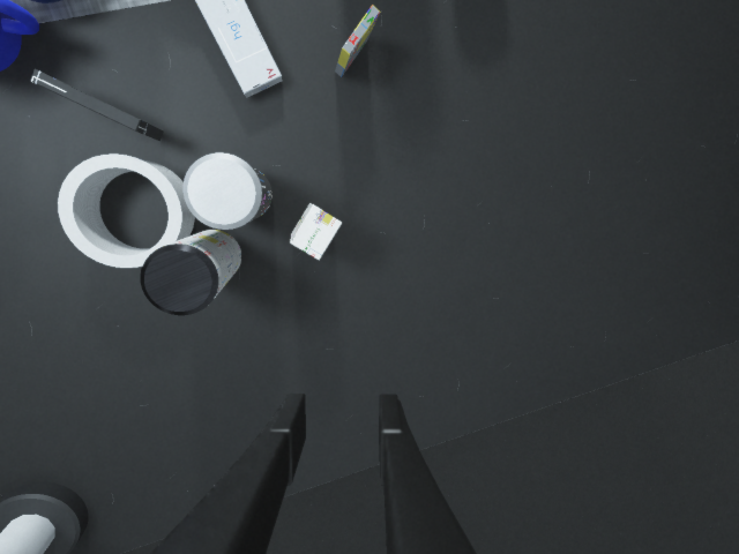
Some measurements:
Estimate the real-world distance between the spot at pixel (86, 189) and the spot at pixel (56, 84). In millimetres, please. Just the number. 84
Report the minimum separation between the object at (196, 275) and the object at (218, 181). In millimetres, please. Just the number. 18
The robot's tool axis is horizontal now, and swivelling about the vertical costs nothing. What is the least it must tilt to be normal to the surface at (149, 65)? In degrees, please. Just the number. 90
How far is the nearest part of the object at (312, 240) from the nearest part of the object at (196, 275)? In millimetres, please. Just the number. 54
